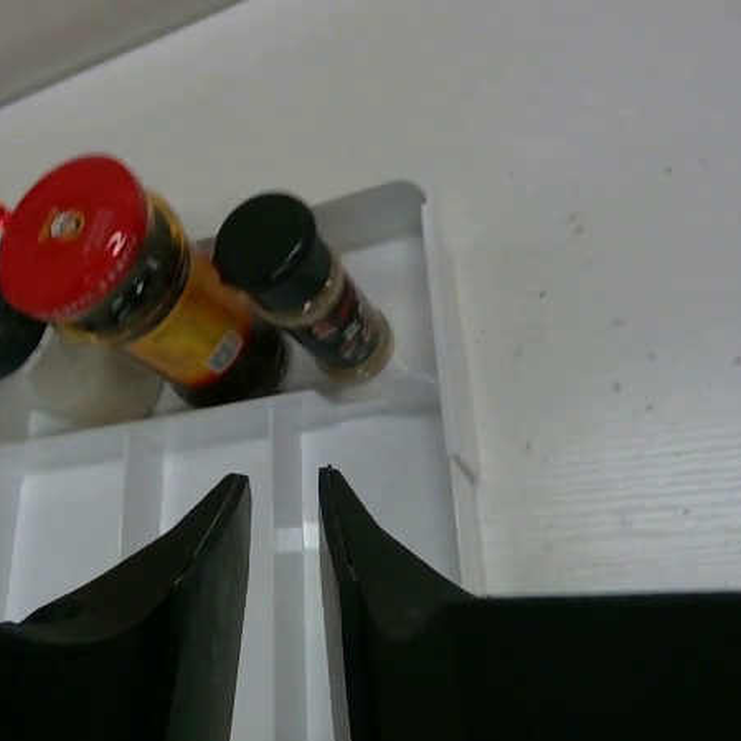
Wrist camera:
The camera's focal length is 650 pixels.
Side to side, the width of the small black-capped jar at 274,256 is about 4 centimetres.
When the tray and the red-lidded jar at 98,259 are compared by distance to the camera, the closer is the red-lidded jar.
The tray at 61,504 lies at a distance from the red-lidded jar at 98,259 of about 19 centimetres.
